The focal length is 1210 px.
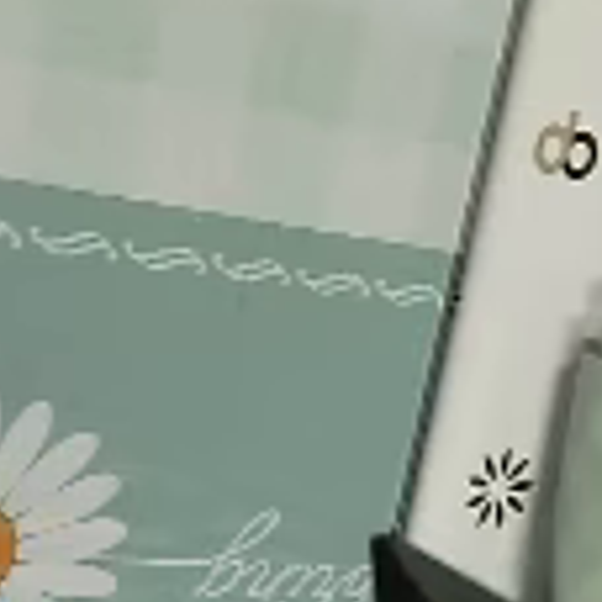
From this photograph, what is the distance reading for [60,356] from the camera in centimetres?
43.9

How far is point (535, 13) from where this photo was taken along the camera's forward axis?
51.5 centimetres

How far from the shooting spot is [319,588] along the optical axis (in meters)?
0.513

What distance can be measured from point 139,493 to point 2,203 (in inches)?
4.94

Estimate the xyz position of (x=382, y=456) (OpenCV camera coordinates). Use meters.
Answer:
(0.034, 0.066, 0.516)

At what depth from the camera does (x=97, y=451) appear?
45.2 centimetres

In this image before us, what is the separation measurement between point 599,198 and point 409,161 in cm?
10.4

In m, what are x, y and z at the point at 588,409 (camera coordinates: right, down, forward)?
(0.123, 0.047, 0.539)

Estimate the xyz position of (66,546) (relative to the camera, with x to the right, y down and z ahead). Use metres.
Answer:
(-0.089, 0.094, 0.452)

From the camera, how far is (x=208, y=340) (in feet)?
1.530

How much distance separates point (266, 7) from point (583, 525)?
0.263 m

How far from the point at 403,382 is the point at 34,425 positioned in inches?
6.32

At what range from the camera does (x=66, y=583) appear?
0.454 m

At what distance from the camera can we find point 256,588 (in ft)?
1.630

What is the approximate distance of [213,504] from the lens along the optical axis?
0.480 m

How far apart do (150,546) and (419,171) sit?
0.606ft

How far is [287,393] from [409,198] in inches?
3.67

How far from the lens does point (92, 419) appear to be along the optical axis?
0.449 metres
